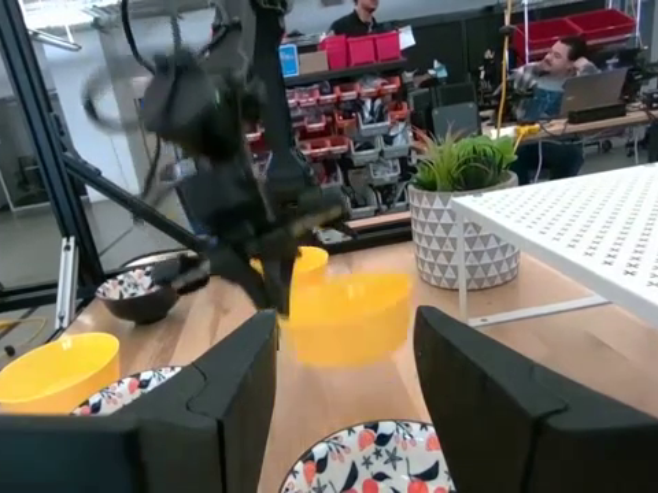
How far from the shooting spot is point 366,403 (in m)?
0.377

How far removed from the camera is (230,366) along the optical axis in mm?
73

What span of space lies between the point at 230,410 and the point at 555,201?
1.274ft

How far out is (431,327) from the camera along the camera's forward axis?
3.76 inches

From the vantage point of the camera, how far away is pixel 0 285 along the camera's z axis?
758 millimetres

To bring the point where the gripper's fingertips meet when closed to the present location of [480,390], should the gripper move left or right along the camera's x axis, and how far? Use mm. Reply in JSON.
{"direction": "right", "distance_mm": 22}

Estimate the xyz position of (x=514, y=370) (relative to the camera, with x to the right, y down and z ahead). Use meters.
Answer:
(0.030, 0.020, 0.074)

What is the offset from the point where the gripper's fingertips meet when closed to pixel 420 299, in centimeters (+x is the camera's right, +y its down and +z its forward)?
(10.6, 4.4, 43.7)

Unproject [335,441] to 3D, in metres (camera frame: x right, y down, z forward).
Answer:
(0.003, 0.116, 0.263)

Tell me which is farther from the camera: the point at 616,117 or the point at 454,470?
the point at 616,117

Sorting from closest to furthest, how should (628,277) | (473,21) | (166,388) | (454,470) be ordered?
(166,388), (454,470), (628,277), (473,21)

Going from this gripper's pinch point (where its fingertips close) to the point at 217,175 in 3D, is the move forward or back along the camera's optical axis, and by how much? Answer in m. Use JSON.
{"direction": "forward", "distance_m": 0.222}

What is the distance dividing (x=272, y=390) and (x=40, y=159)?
71.7 centimetres

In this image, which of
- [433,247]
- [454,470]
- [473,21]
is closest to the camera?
[454,470]

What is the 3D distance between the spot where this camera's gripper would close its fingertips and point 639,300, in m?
0.182

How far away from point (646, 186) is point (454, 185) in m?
0.190

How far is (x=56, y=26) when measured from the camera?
13.936 feet

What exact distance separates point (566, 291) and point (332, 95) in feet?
6.757

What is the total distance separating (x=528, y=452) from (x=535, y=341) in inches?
16.09

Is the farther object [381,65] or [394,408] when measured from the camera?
[381,65]

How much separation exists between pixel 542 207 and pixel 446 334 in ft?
1.065

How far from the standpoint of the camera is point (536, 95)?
2.517 meters

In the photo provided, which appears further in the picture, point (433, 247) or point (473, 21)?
point (473, 21)

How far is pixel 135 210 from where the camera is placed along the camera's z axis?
69.3cm

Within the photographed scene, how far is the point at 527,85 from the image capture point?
2.572 metres

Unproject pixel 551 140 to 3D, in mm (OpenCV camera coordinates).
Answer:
(1126, -539, 2330)

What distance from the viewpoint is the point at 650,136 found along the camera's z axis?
2718 mm
